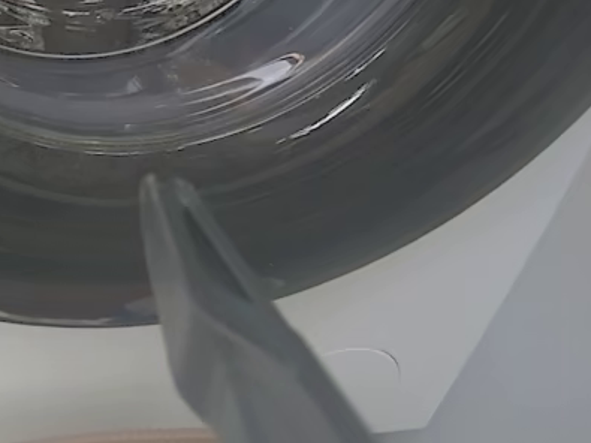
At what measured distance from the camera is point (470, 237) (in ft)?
1.77

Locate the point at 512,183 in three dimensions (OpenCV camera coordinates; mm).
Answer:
(125, -25, 519)

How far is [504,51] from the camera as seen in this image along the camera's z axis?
1.300 ft

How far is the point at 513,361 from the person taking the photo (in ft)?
2.73

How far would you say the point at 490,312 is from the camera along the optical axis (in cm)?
60.8

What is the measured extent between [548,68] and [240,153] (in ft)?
0.48

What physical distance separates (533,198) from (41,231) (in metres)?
0.32

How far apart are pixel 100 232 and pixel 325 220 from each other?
0.384 feet

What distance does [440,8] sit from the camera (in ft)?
1.27

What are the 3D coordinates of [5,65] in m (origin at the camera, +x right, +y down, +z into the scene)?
(-0.146, -0.081, 0.362)

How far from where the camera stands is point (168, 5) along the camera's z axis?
1.320 feet

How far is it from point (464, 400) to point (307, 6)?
47.5 cm

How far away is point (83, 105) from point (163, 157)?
51mm

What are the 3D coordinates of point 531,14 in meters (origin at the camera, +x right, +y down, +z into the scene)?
(0.104, -0.097, 0.387)

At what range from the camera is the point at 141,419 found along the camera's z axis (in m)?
0.54

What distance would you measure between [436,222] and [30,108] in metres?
0.22

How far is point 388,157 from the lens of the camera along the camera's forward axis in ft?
1.35

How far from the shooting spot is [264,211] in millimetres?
402
